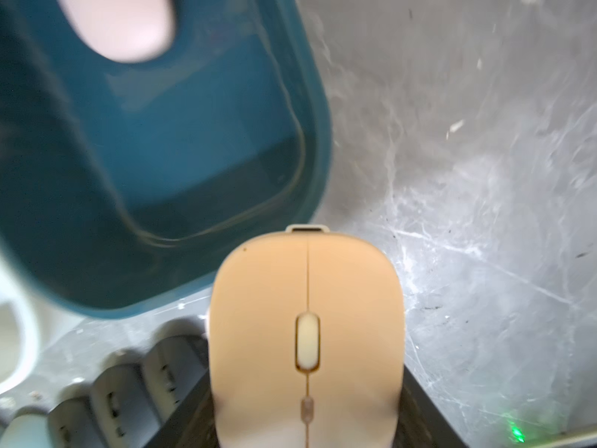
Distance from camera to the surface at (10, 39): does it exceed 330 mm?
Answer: no
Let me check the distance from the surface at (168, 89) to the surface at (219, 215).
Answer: 77 mm
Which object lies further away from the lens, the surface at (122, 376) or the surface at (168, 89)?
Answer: the surface at (122, 376)
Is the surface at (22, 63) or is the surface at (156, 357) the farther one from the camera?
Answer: the surface at (156, 357)
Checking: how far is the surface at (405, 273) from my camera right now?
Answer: 172 mm
